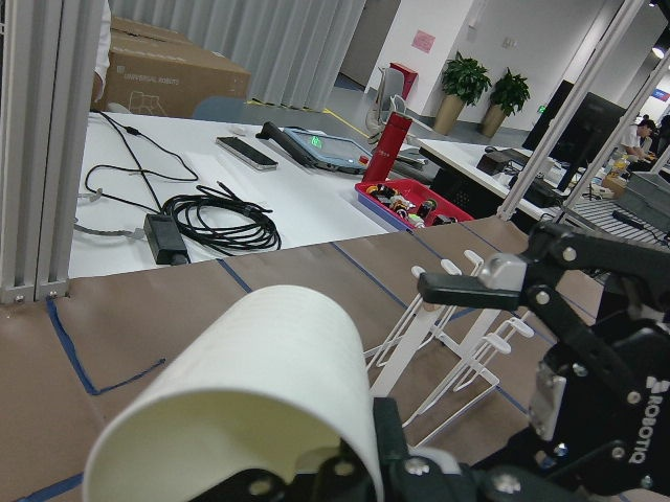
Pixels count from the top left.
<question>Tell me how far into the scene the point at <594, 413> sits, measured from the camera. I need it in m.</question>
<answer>0.196 m</answer>
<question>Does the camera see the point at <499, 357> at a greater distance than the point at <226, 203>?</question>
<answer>no</answer>
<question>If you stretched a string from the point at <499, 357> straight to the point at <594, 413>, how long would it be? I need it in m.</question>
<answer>0.598 m</answer>
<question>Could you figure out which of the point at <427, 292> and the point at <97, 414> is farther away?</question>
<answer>the point at <97, 414></answer>
